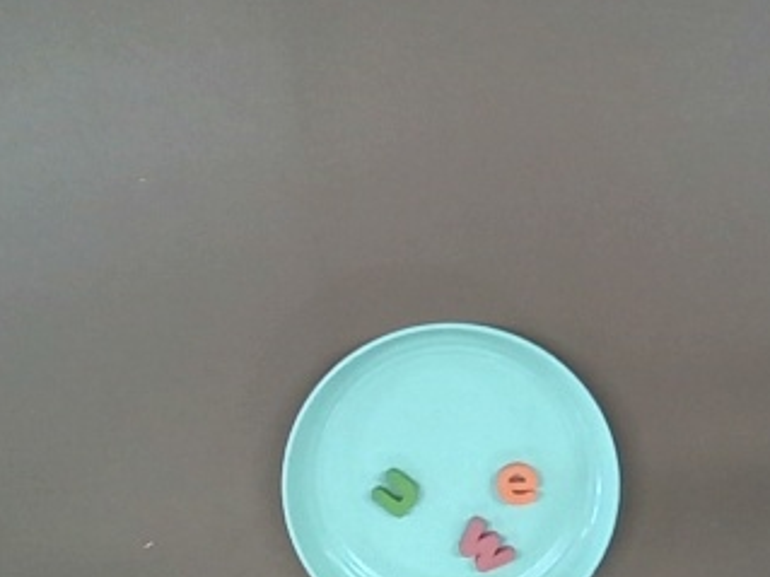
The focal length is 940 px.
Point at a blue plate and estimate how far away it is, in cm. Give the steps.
Position in the image: (440, 401)
Edge pixels: (283, 485), (619, 485)
Apparent span = 619 - 283 = 336 px
Physical span ≈ 19.6 cm
Depth = focal length * physical span / apparent span = 940 * 19.6 / 336 = 54.8 cm
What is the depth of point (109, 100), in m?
0.53
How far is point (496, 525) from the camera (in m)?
0.57
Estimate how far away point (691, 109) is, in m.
0.53
